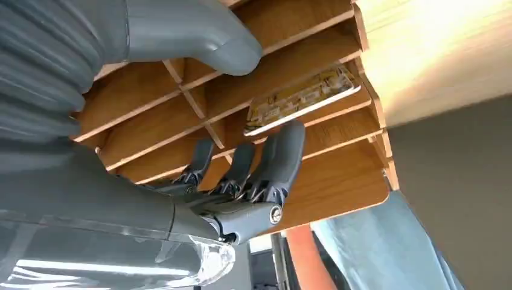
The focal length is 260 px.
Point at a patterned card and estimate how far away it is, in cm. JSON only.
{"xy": [302, 98], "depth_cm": 12.5}
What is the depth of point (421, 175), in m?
0.27
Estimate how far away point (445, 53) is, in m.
0.26
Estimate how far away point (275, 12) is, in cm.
14.9
